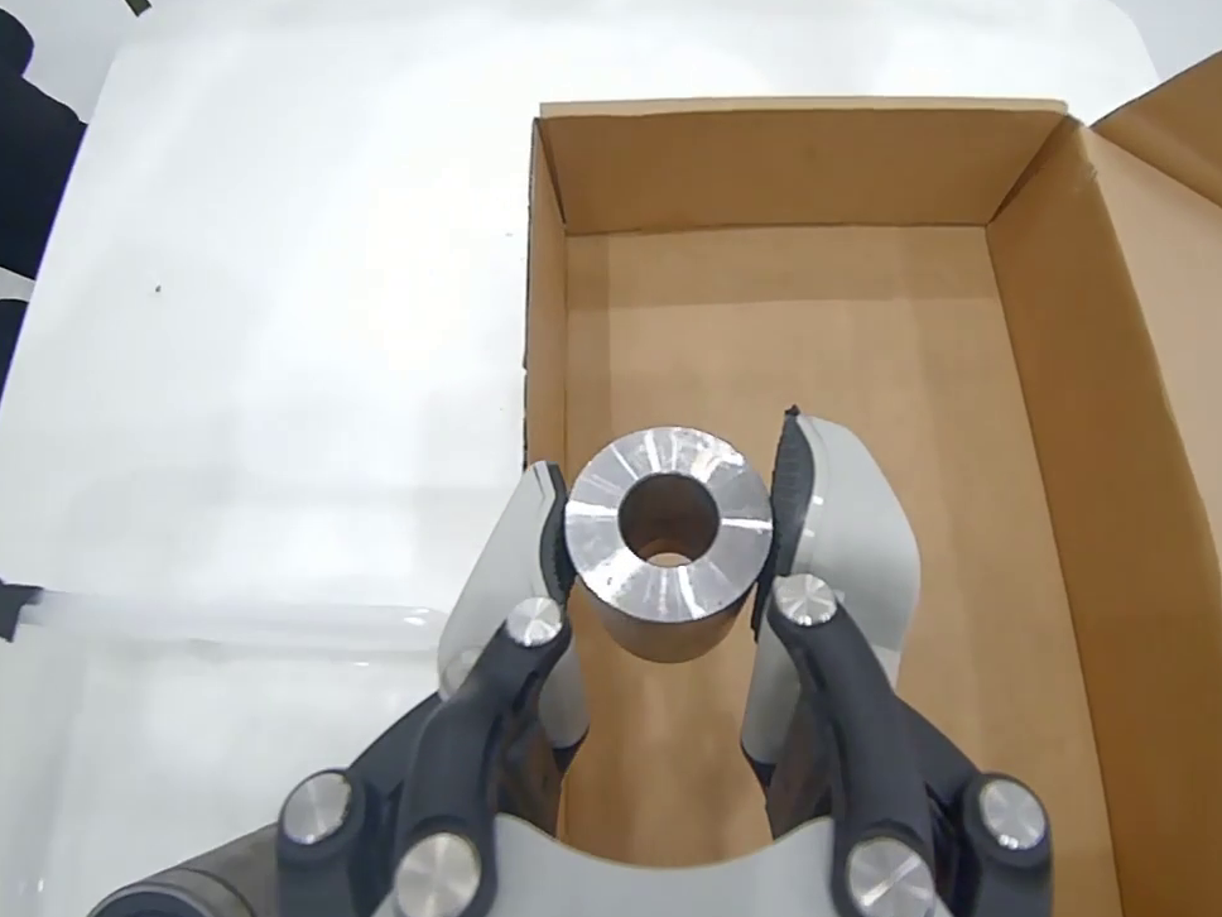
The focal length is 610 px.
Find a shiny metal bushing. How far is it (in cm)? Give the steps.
Pixel: (676, 595)
Opposite edges: (585, 586), (765, 489)
Size in pixels = sqrt((765 - 585)**2 + (586 - 489)**2) = 204 px
Physical size ~ 3.7 cm
Distance from the camera = focal length * physical size / size in pixels = 610 * 3.7 / 204 = 11.1 cm
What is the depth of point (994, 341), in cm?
26.7
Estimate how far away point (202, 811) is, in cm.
20.8
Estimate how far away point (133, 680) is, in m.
0.22
